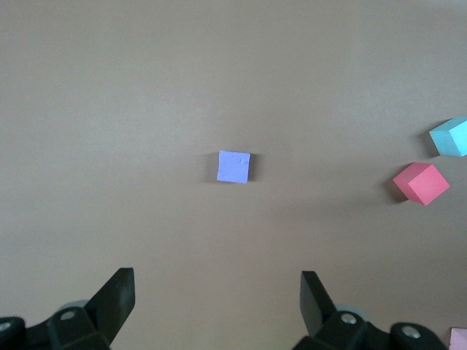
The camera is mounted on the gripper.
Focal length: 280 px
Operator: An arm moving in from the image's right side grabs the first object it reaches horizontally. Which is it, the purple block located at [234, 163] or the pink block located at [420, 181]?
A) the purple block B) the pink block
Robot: B)
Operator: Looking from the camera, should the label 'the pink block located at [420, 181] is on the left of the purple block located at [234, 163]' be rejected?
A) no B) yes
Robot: B)
